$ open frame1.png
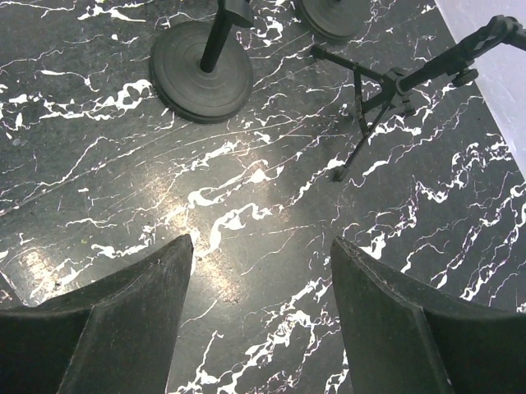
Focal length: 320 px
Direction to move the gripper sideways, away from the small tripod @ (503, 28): left.
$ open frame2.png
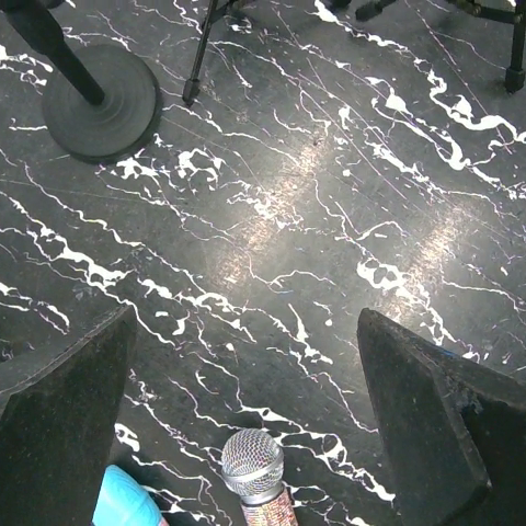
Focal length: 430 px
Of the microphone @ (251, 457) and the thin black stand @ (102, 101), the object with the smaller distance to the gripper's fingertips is the microphone.
